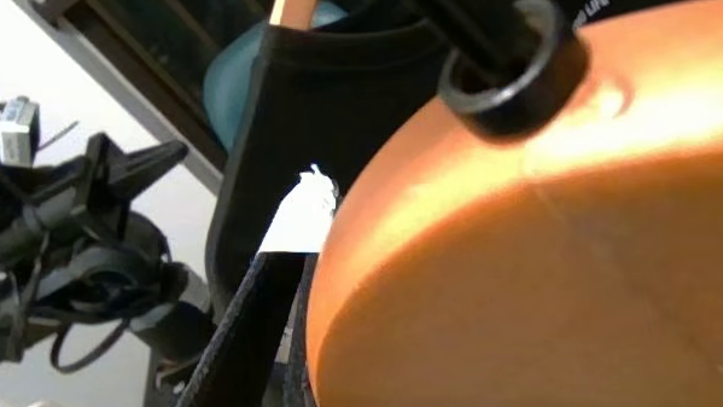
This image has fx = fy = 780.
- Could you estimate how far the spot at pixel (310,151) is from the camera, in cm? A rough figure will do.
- 46 cm.
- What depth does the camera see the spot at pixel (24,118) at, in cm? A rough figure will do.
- 64 cm.
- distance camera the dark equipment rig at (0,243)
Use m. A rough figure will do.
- 0.70 m.
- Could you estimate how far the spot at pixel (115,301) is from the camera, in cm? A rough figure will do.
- 74 cm.
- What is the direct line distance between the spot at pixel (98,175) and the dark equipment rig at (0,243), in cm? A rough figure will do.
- 11 cm.
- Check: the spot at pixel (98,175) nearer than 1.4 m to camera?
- Yes.
